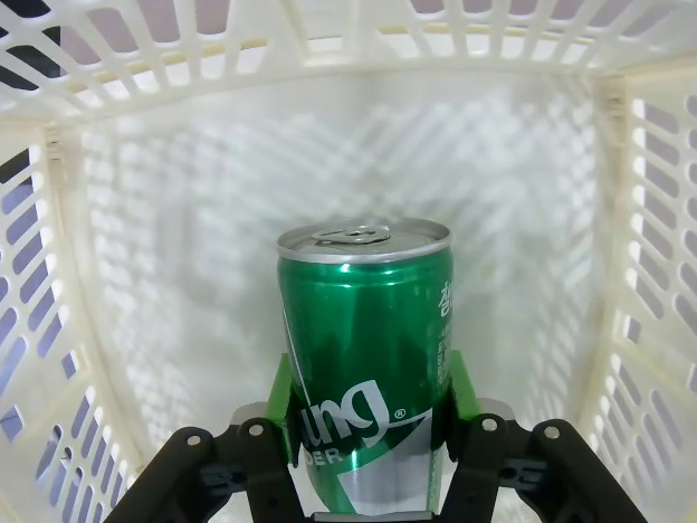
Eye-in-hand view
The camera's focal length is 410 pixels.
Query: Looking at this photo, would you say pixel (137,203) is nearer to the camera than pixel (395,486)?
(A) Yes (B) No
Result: B
